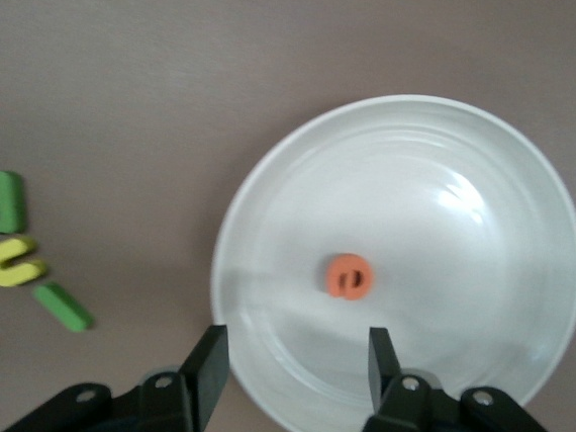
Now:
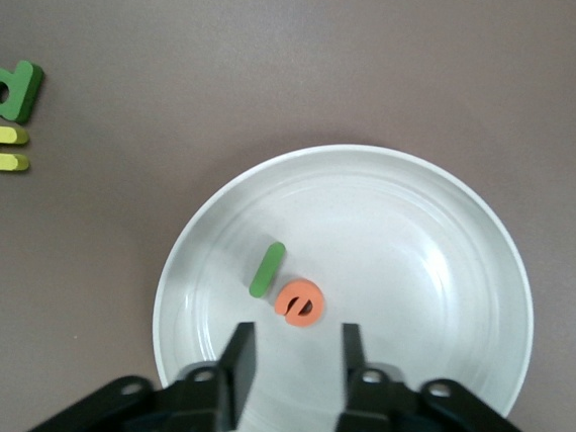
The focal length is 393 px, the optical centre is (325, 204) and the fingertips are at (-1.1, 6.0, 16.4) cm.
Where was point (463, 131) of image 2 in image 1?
[428, 52]
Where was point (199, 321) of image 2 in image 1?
[265, 335]
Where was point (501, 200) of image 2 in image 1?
[492, 101]
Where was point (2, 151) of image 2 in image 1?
[16, 263]
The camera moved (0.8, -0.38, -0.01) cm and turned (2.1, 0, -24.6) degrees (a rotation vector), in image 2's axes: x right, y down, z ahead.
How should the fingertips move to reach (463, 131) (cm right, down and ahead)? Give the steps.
In image 1: (428, 52)
Lens distortion: small
With the camera's turn undone = (428, 52) rotated by (-2.1, 0, 24.6) degrees = (477, 124)
Shift in x = 477 - 463 = 14 px
Pixels from centre = 477 - 325 = 152 px
Depth = (focal length * move right - pixels from centre * move ahead) / shift = (393 * 0.8 - 152 * (-0.01)) / 14 = (314.4 - (-1.52)) / 14 = 315.92 / 14 = 22.6 cm
Right of the camera = (x - centre x) * depth / focal length = (463 - 325) * 22.6 / 393 = 7.9 cm
Down from the camera = (y - centre y) * depth / focal length = (131 - 204) * 22.6 / 393 = -4.2 cm
From the fingertips = (right, down, depth) - fingertips = (7.9, -4.2, 22.6) - (-1.1, 6.0, 16.4) = (9.0, -10.2, 6.2) cm
If I closed now, would that point be between the fingertips? no
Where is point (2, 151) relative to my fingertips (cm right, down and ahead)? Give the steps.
In image 1: (16, 263)
Lens distortion: small
With the camera's turn undone = (16, 263) rotated by (-2.1, 0, 24.6) degrees = (16, 143)
Shift in x = 16 - 2 = 14 px
Pixels from centre = 16 - 325 = -309 px
Depth = (focal length * move right - pixels from centre * move ahead) / shift = (393 * 0.8 - (-309) * (-0.01)) / 14 = (314.4 - 3.09) / 14 = 311.31 / 14 = 22.2 cm
Right of the camera ~ -18.5 cm
Down from the camera ~ -3.1 cm
From the fingertips = (right, down, depth) - fingertips = (-18.5, -3.1, 22.2) - (-1.1, 6.0, 16.4) = (-17.4, -9.1, 5.8) cm
If I closed now, would that point be between the fingertips? no
